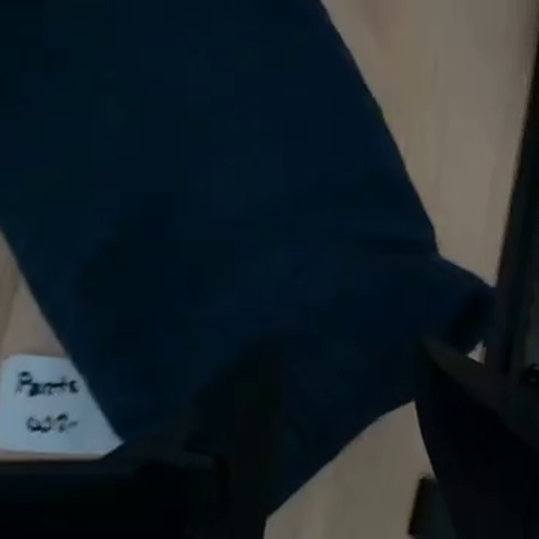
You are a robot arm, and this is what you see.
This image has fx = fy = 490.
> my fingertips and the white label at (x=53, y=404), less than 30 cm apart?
Yes.
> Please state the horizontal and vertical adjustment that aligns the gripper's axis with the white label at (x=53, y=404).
Left 10.8 cm, down 5.4 cm.
